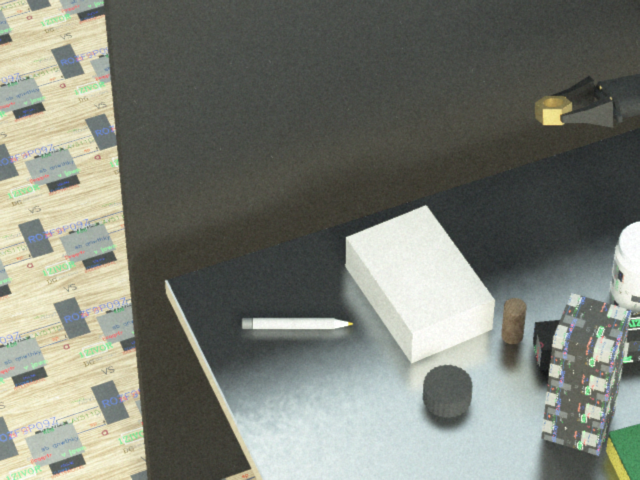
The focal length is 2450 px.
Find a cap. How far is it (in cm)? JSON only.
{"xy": [447, 391], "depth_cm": 296.7}
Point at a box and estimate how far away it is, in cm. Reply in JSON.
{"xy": [419, 283], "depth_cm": 303.2}
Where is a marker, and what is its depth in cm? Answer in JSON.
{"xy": [292, 323], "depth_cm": 305.2}
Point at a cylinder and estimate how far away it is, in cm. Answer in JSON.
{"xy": [513, 320], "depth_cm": 301.0}
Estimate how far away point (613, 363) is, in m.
2.799
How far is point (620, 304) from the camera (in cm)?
306.2
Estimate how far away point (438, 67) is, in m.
3.200
